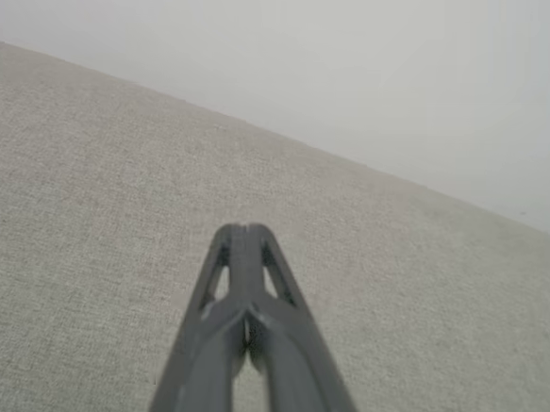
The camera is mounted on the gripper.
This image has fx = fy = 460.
Q: From this vantage point, how far off is point 80,121?
(A) 37.6 cm
(B) 69.1 cm
A: (A) 37.6 cm
Q: How far apart, point to point, are point 421,50 and point 80,121?
(A) 221.0 cm
(B) 49.5 cm
(C) 104.6 cm
(D) 467.2 cm
A: (B) 49.5 cm
Q: Which is closest to the camera between point 421,50 and point 486,270?
(A) point 421,50
(B) point 486,270
A: (B) point 486,270
Q: Checking: how far is point 406,387 from my camera right now?
(A) 28.0 cm
(B) 16.3 cm
A: (A) 28.0 cm
Q: How far off is point 243,16 from whoever took this picture?
(A) 61.4 cm
(B) 92.6 cm
A: (A) 61.4 cm
Q: I'd like to know how much farther point 405,83 is than point 201,109 from where the camera is.
(A) 18.1 cm
(B) 9.3 cm
A: (A) 18.1 cm
Q: Please determine how far apart point 406,387 and point 243,16 are.
(A) 50.9 cm
(B) 100.9 cm
(C) 395.7 cm
(D) 199.8 cm
A: (A) 50.9 cm
Q: Point 486,270 is how far from point 201,109?
(A) 142.8 cm
(B) 68.1 cm
(C) 299.7 cm
(D) 32.4 cm
A: (D) 32.4 cm
